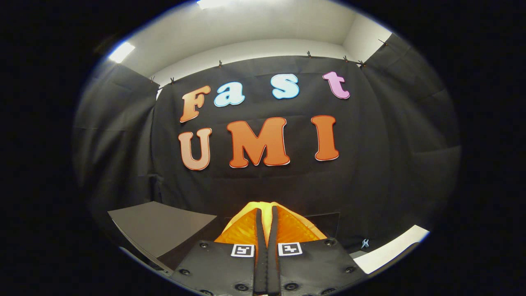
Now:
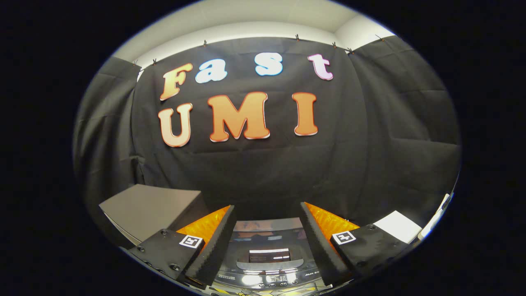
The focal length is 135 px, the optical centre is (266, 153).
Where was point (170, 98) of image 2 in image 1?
[189, 120]
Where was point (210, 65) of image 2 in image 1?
[227, 89]
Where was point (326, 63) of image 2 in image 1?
[341, 80]
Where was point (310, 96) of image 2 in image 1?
[329, 119]
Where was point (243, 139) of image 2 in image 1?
[263, 166]
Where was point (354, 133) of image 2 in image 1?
[375, 153]
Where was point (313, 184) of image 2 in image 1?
[335, 209]
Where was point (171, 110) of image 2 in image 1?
[191, 133]
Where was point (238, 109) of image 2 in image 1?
[257, 136]
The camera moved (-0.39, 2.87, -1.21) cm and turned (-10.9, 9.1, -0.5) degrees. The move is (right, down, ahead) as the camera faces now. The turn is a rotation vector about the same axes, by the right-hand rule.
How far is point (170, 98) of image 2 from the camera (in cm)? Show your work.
Match in image 1: (189, 120)
Lens distortion: too large to triangulate
Depth by eye ≈ 75.0 cm
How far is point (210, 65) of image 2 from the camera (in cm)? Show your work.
Match in image 1: (227, 89)
Lens distortion: too large to triangulate
Depth by eye ≈ 75.0 cm
